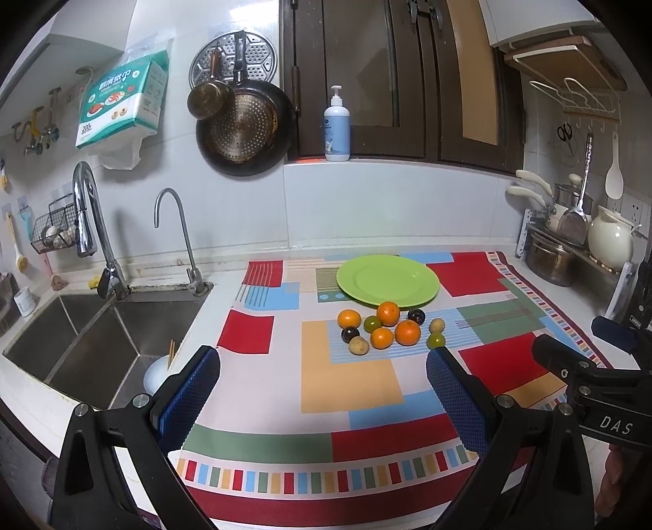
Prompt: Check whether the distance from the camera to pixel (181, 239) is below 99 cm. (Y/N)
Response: Y

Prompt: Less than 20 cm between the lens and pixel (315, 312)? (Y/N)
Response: N

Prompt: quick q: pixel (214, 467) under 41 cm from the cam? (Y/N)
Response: Y

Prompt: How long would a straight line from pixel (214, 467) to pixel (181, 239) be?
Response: approximately 56.3 cm

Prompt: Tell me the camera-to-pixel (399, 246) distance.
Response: approximately 61.8 cm

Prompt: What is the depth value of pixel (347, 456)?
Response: approximately 21.5 cm

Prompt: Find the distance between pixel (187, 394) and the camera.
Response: approximately 7.5 cm

